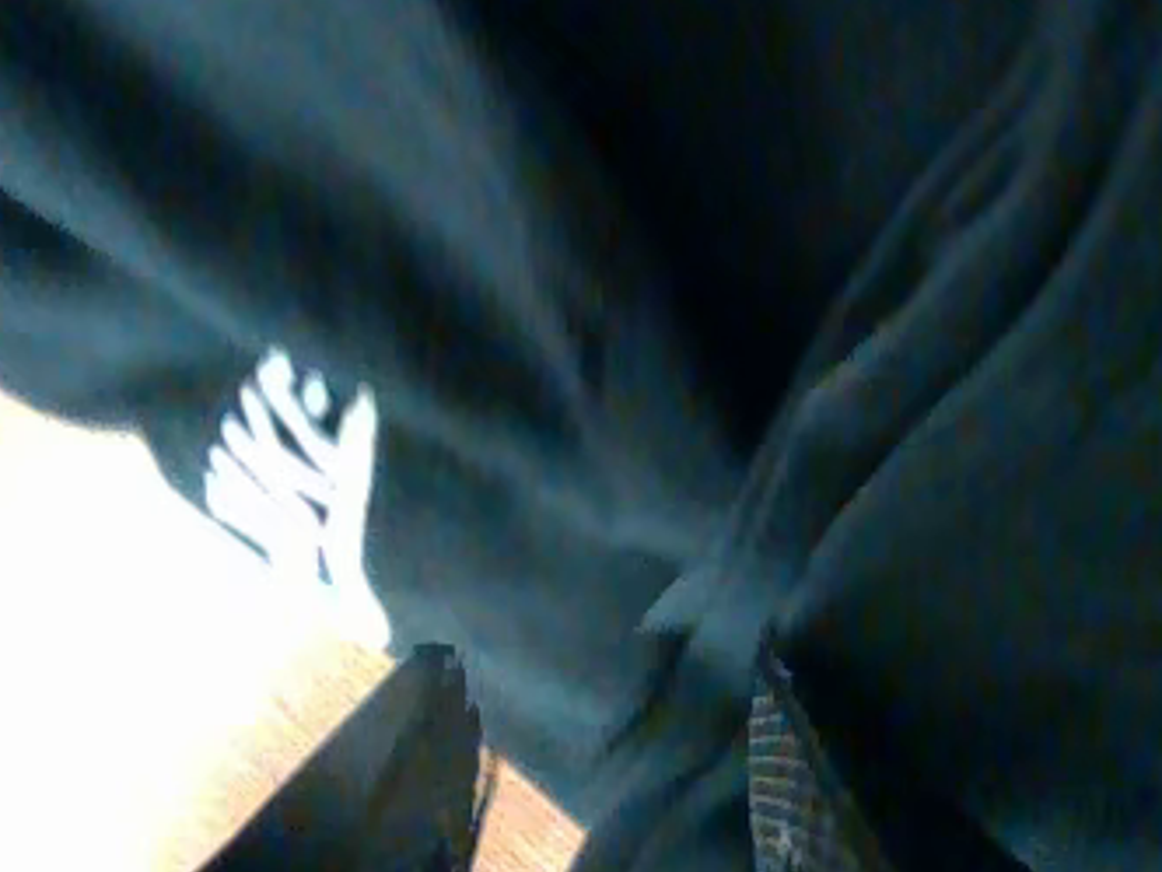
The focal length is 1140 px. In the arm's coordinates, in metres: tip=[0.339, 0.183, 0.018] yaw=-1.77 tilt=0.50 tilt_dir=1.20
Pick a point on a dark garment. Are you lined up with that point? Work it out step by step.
Dark garment: pixel (1020, 57)
Spot straight below the gripper: (676, 617)
Error right in the picture ≈ 0.025 m
Error up in the picture ≈ 0.053 m
Picture right, in the arm's axes = (cos(yaw), sin(yaw)) = (cos(-1.77), sin(-1.77)) = (-0.198, -0.980)
Picture up, in the arm's axes = (-sin(yaw), cos(yaw)) = (0.980, -0.198)
Move = error right × picture right + error up × picture up = 0.025 × (-0.198, -0.980) + 0.053 × (0.980, -0.198) = (0.047, -0.035) m
New position = tip + move = (0.339, 0.183) + (0.047, -0.035) = (0.386, 0.148) m
Length of the move = √(0.047² + (-0.035)²) = 0.059 m
Lined up (within 0.02 m)? 0.059 ≥ 0.02, so no
